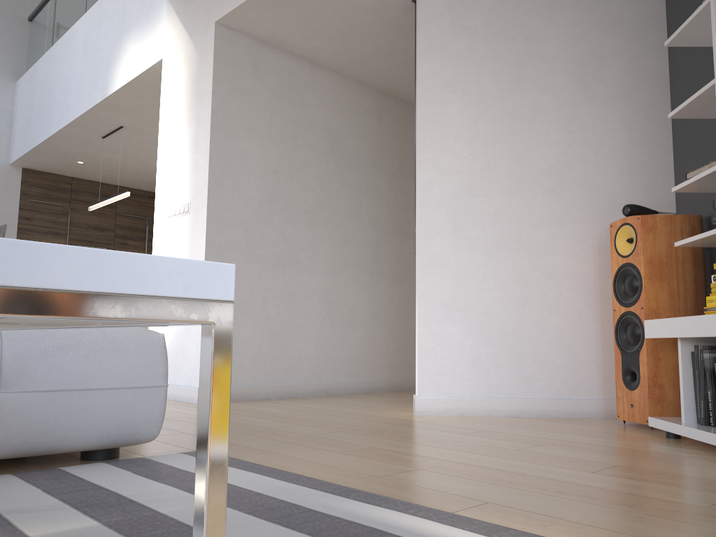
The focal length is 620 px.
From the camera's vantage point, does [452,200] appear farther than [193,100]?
No

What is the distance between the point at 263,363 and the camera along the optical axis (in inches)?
165

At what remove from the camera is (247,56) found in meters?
4.30

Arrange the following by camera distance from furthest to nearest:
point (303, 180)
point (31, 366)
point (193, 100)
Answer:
point (303, 180), point (193, 100), point (31, 366)

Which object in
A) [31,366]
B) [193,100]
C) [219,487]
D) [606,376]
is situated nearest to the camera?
[219,487]

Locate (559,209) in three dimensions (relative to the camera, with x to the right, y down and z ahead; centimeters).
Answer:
(113, -33, 346)

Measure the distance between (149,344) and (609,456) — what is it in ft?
5.29

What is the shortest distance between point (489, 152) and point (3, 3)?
23.4 ft

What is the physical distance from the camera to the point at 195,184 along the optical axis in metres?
4.12

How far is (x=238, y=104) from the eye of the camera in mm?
4214

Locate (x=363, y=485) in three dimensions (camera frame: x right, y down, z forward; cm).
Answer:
(2, 58, 167)

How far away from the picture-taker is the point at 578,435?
2670 millimetres

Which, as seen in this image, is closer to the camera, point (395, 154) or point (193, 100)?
point (193, 100)

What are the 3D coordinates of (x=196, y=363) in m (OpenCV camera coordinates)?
(-1.02, 0.60, 3.90)

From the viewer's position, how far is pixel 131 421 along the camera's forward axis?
6.37 feet

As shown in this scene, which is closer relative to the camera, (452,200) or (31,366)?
(31,366)

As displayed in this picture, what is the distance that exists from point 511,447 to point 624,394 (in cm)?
101

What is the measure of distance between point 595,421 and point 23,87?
735 centimetres

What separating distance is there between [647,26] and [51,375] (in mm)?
3554

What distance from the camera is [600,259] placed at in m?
3.42

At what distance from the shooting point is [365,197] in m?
4.99

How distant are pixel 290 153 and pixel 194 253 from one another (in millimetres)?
1037

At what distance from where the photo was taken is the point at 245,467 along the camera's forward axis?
5.99 ft
